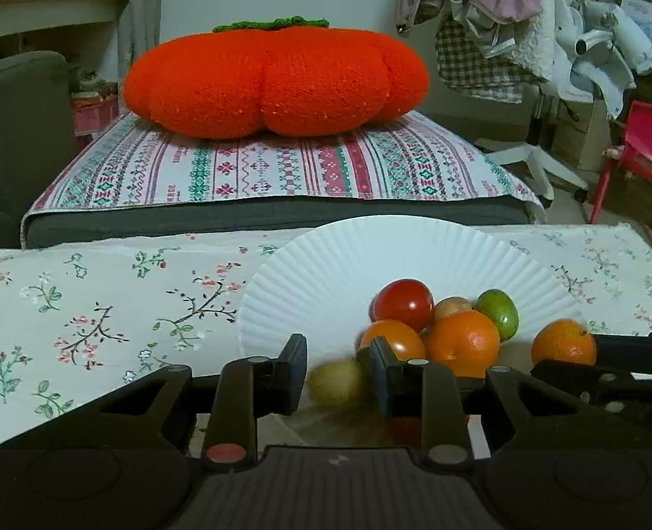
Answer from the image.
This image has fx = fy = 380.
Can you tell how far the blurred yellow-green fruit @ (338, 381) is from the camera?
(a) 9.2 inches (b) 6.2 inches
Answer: b
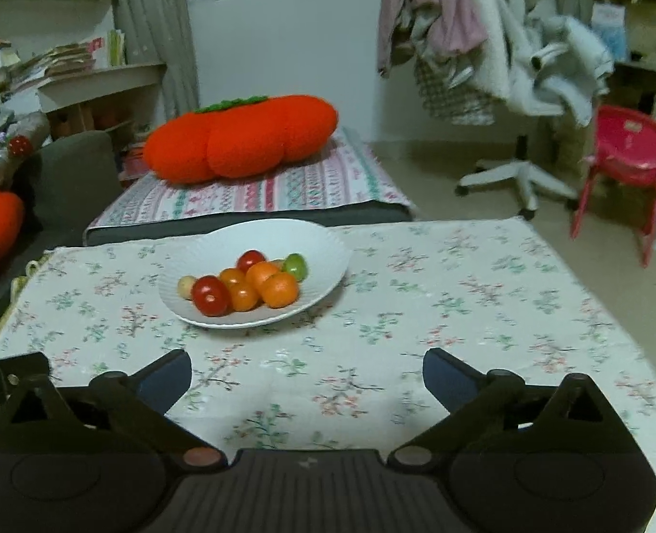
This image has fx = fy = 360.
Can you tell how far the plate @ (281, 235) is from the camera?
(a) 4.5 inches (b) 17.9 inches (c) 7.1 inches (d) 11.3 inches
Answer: b
